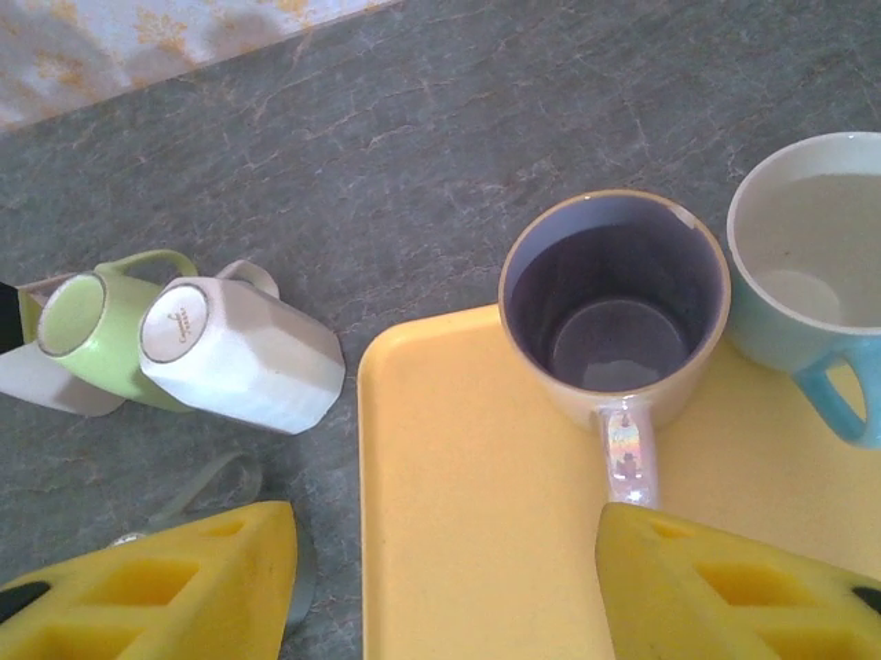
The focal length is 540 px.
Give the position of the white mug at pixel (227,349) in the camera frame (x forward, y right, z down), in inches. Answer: (11.0, -4.5, 0.5)
